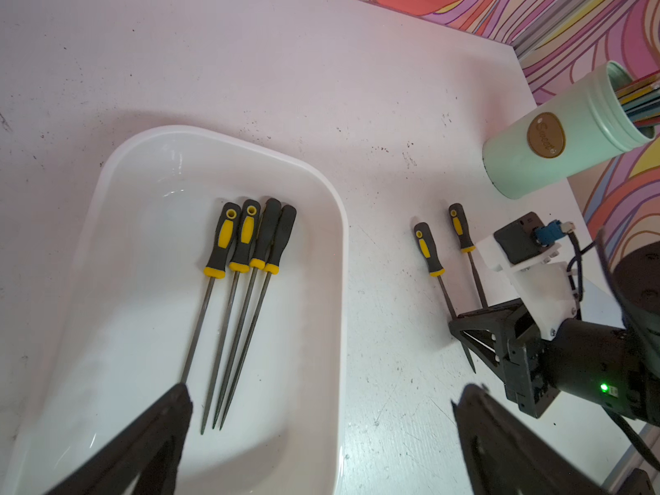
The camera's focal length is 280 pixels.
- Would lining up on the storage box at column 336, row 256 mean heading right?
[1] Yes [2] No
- 1
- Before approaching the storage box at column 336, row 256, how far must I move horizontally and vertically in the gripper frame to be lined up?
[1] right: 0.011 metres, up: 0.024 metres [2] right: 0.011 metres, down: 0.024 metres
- 2
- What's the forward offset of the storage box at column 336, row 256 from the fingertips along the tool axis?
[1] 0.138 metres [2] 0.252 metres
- 1
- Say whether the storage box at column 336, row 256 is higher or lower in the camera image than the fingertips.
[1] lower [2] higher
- 2
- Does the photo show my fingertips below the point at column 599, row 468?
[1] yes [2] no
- 2
